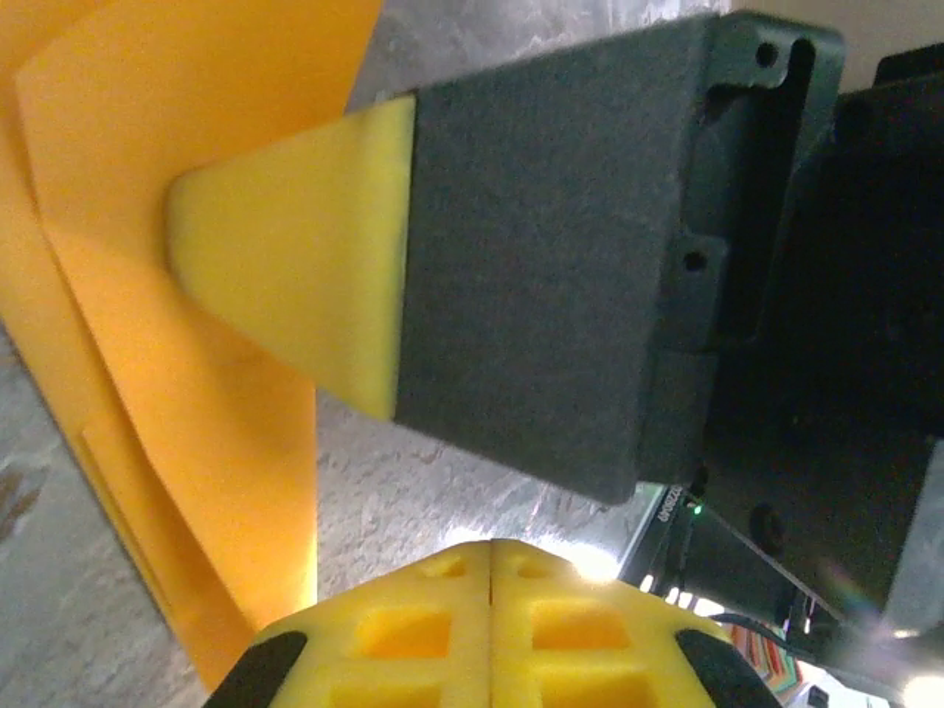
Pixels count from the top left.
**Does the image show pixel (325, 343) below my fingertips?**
No

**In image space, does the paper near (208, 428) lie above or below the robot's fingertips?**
Above

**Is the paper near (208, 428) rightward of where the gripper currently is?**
No

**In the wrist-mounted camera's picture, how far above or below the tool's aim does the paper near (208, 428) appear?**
2.2 centimetres up

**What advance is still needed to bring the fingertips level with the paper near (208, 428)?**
0.8 centimetres

